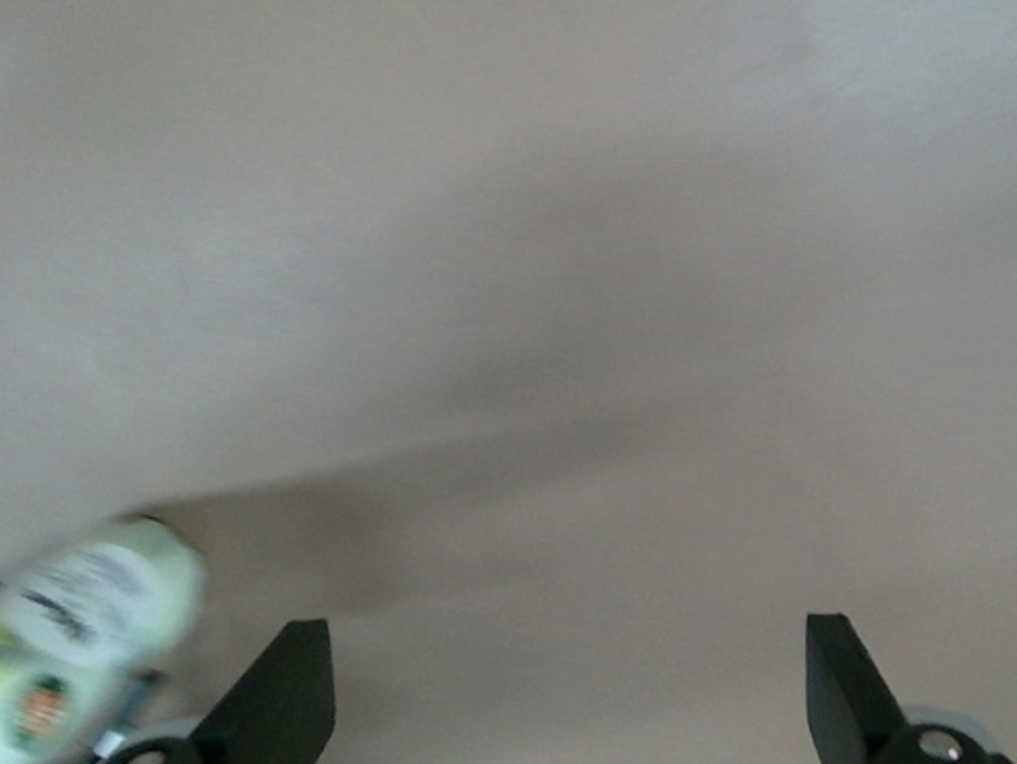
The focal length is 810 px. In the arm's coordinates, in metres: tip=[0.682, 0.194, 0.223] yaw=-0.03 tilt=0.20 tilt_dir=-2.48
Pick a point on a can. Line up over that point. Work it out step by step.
Can: pixel (59, 646)
Where the gripper would land: (670, 348)
Gap right in the picture ≈ -0.259 m
Gap up in the picture ≈ -0.117 m
Picture right, in the arm's axes = (cos(yaw), sin(yaw)) = (cos(-0.03), sin(-0.03)) = (1.000, -0.030)
Picture up, in the arm's axes = (-sin(yaw), cos(yaw)) = (0.030, 1.000)
Move = gap right · picture right + gap up · picture up = -0.259 · (1.000, -0.030) + (-0.117) · (0.030, 1.000) = (-0.263, -0.109) m
Target = tip + move = (0.682, 0.194) + (-0.263, -0.109) = (0.419, 0.085) m
Distance to move = √((-0.263)² + (-0.109)²) = 0.285 m
Lined up before the move (within 0.02 m)? 0.285 ≥ 0.02, so no
